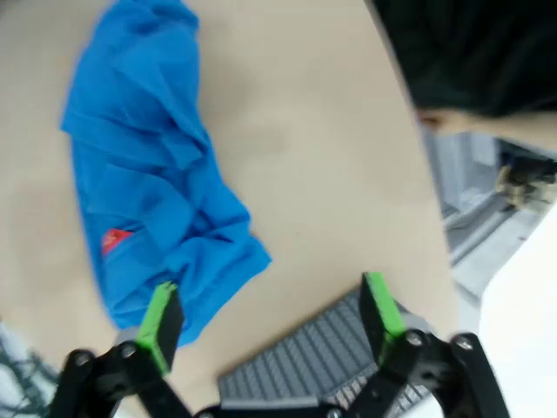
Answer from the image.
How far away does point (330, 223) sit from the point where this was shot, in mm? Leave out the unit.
370
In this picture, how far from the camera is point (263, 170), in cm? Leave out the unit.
32.2
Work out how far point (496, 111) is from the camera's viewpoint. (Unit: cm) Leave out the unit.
38.1
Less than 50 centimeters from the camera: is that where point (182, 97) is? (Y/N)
Y.
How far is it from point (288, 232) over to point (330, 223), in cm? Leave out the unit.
5.2
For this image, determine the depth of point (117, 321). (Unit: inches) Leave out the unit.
12.4
